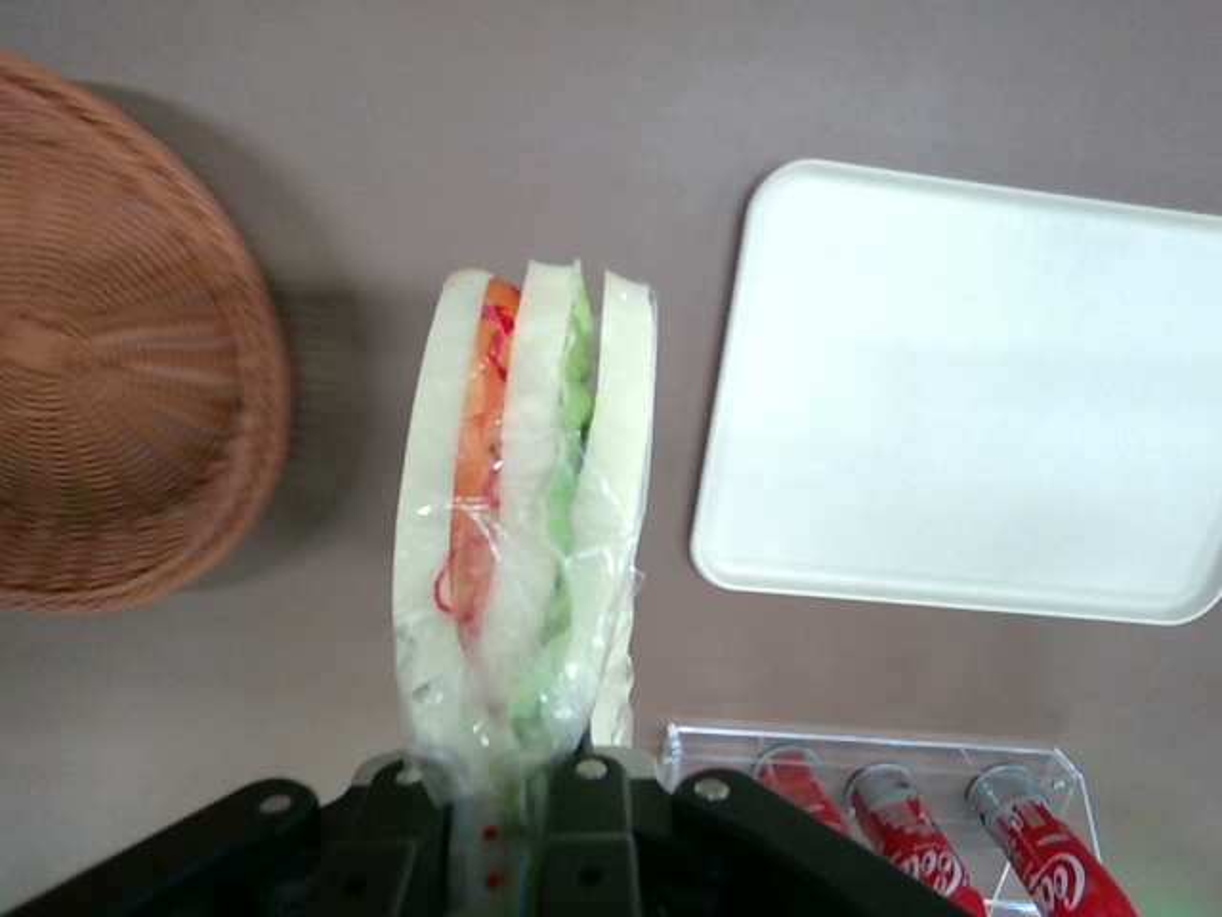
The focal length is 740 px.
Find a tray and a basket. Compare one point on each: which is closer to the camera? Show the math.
Tray: pixel (976, 394), depth ≈ 45.9 cm
Basket: pixel (117, 342), depth ≈ 41.2 cm
Depths: 41.2 < 45.9
Answer: basket
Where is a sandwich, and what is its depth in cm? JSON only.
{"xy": [526, 526], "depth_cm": 12.6}
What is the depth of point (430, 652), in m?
0.119
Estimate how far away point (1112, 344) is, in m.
0.452
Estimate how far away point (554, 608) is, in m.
0.123
